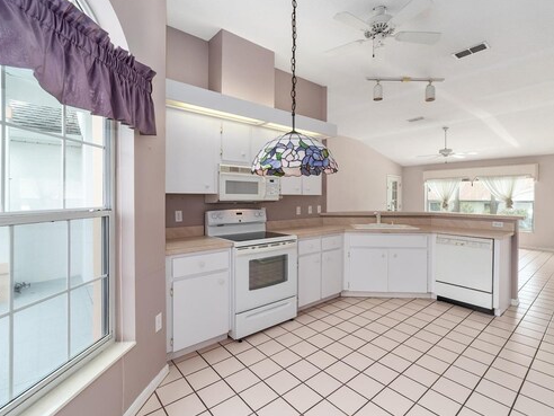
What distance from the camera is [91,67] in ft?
4.27

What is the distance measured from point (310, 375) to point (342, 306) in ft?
4.61

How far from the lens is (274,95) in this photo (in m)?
3.37

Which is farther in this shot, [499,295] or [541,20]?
[499,295]

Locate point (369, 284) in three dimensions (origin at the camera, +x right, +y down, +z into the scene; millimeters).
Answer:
(1212, 980, 3540)

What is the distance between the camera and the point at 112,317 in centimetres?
176

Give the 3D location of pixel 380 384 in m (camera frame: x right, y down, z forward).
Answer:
(0.72, 1.22, 1.93)

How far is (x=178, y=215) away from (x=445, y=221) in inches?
138

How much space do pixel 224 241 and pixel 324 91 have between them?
2.87 meters

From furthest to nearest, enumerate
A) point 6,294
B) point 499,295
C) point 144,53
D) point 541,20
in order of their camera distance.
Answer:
point 499,295 → point 541,20 → point 144,53 → point 6,294

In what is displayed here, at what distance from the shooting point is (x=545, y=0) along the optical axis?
2050mm

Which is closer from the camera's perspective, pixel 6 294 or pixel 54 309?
pixel 6 294

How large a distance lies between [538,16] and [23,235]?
157 inches

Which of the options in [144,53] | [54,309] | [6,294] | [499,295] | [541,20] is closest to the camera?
[6,294]

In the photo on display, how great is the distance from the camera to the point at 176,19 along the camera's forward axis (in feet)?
8.59

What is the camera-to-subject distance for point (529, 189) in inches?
264

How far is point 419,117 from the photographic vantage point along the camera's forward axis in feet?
16.7

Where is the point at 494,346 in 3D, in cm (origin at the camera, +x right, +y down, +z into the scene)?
(193, 122, 238)

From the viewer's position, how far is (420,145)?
6.87 meters

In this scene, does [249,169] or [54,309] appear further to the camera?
[249,169]

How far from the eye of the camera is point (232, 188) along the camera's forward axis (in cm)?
286

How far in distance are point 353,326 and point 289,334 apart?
656mm

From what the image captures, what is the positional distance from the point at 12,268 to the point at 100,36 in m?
1.09
